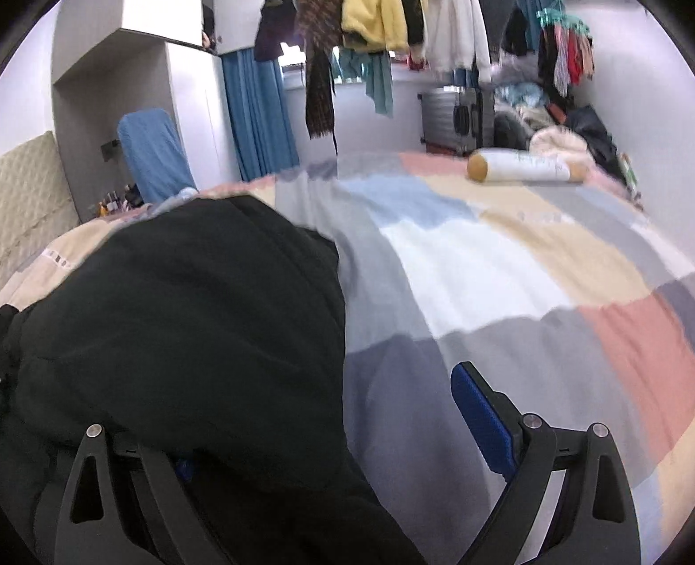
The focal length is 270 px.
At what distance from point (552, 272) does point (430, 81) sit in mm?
1938

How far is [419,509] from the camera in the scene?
0.322ft

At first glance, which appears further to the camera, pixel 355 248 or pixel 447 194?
pixel 447 194

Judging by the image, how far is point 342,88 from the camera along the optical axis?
1.54 meters

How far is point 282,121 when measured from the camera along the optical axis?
157.2 centimetres

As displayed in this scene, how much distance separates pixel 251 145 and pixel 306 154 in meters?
0.41

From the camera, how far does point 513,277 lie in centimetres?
23.7

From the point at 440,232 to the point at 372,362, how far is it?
20.2 cm

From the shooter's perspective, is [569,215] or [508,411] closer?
[508,411]

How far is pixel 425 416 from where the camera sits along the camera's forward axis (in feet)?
0.47

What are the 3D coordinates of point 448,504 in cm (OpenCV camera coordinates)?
(5.2, 11.3, 9.7)

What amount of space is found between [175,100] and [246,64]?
0.77 meters

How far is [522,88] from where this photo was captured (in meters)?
1.11

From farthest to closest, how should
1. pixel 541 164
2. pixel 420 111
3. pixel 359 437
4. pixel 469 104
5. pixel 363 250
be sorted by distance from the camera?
pixel 420 111 > pixel 469 104 > pixel 541 164 > pixel 363 250 > pixel 359 437

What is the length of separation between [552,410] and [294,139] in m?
2.00

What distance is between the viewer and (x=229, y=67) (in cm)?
126.0

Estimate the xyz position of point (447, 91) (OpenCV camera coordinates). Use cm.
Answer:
(59.1, -113.4, 124.5)

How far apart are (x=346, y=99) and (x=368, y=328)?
75.22 inches

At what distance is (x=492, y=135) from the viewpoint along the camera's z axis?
1.28 meters

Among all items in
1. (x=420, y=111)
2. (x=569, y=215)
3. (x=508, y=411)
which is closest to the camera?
(x=508, y=411)

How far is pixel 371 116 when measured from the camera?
1693 mm

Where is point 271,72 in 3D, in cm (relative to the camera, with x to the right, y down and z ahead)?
(-49.5, -138.1, 134.7)

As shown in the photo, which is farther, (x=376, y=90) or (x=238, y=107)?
(x=238, y=107)
